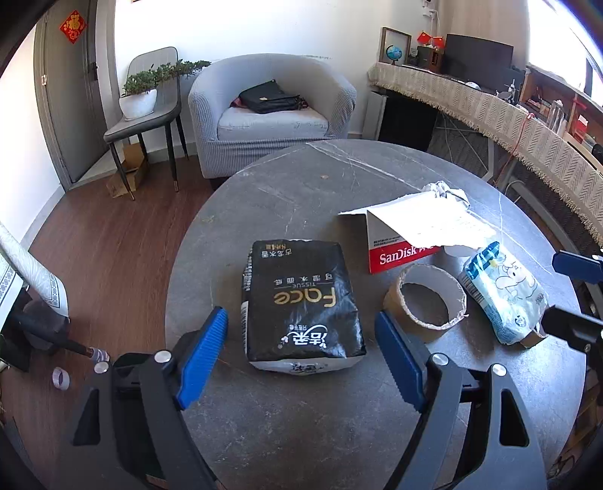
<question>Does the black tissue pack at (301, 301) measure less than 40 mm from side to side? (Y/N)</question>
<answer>N</answer>
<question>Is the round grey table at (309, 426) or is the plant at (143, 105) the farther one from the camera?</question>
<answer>plant</answer>
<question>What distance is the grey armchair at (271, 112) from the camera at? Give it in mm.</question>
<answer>937</answer>
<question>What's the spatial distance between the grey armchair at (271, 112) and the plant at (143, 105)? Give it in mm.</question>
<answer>691</answer>
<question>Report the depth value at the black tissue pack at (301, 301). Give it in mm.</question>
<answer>109</answer>
